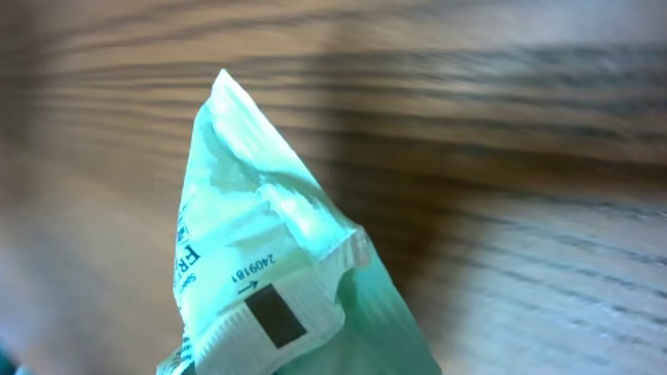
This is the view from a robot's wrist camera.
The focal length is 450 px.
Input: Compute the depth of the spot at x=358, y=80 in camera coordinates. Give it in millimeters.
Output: 116 mm
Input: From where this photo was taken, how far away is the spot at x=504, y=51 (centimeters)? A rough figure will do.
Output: 9 cm
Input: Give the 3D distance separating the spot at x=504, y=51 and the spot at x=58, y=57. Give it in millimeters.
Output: 192 mm
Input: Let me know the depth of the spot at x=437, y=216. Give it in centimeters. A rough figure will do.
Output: 12 cm
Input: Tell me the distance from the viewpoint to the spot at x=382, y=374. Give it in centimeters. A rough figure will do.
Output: 7 cm
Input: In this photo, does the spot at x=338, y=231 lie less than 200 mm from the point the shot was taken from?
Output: yep
